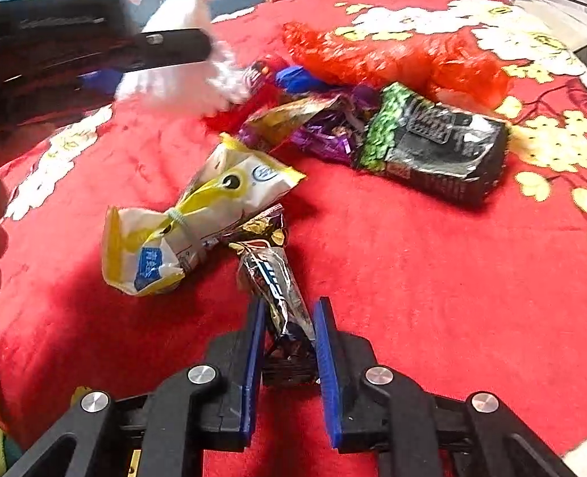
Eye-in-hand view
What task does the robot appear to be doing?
Picking up wrappers
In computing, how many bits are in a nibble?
Four bits
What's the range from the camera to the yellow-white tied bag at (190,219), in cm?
Approx. 16.1 cm.
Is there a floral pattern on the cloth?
Yes, the cloth has a floral pattern on it.
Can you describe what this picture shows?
A black and blue gripper reaches toward crumpled wrappers and plastic bags lying on a red cloth with a floral pattern.
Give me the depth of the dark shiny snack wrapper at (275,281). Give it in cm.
Approx. 12.5 cm.
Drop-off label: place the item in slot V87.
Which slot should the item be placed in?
Slot V87
